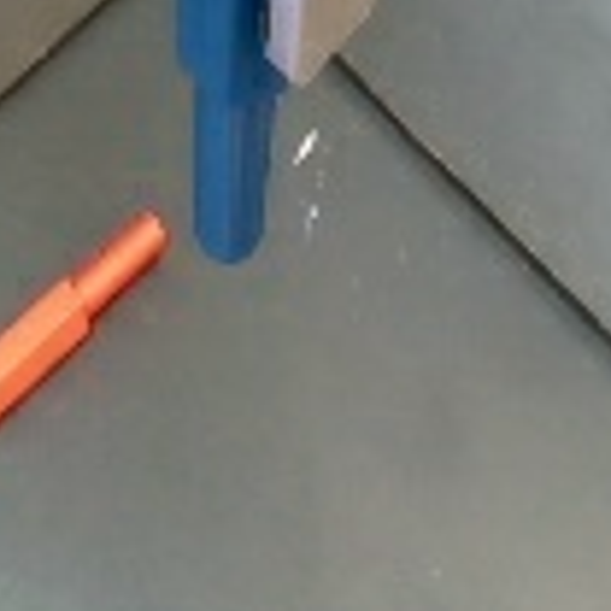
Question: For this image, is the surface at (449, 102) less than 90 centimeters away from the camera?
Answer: Yes.

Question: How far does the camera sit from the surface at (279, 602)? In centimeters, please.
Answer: 37.7 centimeters.

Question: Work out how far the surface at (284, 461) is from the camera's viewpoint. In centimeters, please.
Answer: 39.7 centimeters.

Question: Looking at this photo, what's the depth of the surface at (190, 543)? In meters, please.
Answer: 0.379 meters.

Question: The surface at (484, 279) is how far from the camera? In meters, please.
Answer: 0.440 meters.

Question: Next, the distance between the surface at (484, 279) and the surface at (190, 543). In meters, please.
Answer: 0.163 meters.

